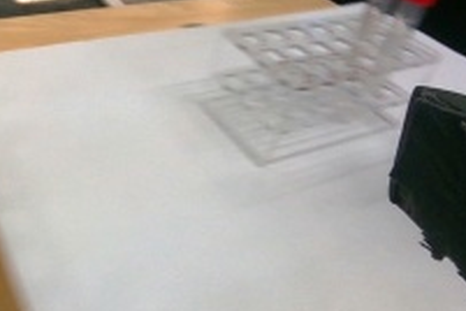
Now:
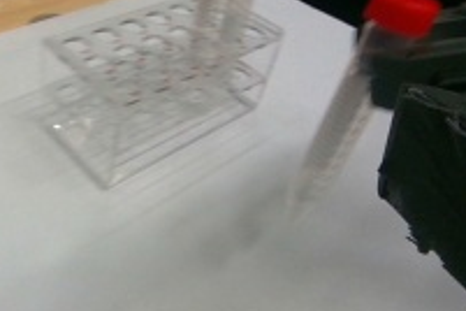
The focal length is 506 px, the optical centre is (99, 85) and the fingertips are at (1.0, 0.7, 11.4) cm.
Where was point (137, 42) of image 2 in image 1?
[305, 45]
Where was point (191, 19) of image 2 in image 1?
[351, 35]
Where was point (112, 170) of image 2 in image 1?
[271, 151]
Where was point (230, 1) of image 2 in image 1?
[394, 21]
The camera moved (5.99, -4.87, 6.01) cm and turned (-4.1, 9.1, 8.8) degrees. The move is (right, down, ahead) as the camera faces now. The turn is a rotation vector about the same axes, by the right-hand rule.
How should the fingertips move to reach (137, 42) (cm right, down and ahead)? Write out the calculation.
Same point in image 1: (305, 45)
Lens distortion: small
With the camera's turn undone = (305, 45) rotated by (4.1, -9.1, -8.8) degrees = (207, -13)
Shift in x = 207 - 137 = 70 px
Pixels from centre = 207 - 99 = 108 px
Depth = (focal length * move right - pixels from centre * move ahead) / shift = (506 * 5.99 - 108 * 6.01) / 70 = (3030.94 - 649.08) / 70 = 2381.86 / 70 = 34.0 cm
Right of the camera = (x - centre x) * depth / focal length = (137 - 99) * 34.0 / 506 = 2.6 cm
Down from the camera = (y - centre y) * depth / focal length = (42 - 85) * 34.0 / 506 = -2.9 cm
From the fingertips = (right, down, depth) - fingertips = (2.6, -2.9, 34.0) - (1.0, 0.7, 11.4) = (1.6, -3.6, 22.6) cm
Between the fingers? no
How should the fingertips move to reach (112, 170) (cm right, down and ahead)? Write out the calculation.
Same point in image 1: (271, 151)
Lens distortion: small
With the camera's turn undone = (271, 151) rotated by (4.1, -9.1, -8.8) degrees = (190, 93)
Shift in x = 190 - 112 = 78 px
Pixels from centre = 190 - 99 = 91 px
Depth = (focal length * move right - pixels from centre * move ahead) / shift = (506 * 5.99 - 91 * 6.01) / 78 = (3030.94 - 546.91) / 78 = 2484.03 / 78 = 31.8 cm
Right of the camera = (x - centre x) * depth / focal length = (112 - 99) * 31.8 / 506 = 0.8 cm
Down from the camera = (y - centre y) * depth / focal length = (170 - 85) * 31.8 / 506 = 5.3 cm
From the fingertips = (right, down, depth) - fingertips = (0.8, 5.3, 31.8) - (1.0, 0.7, 11.4) = (-0.2, 4.6, 20.4) cm
Between the fingers? no
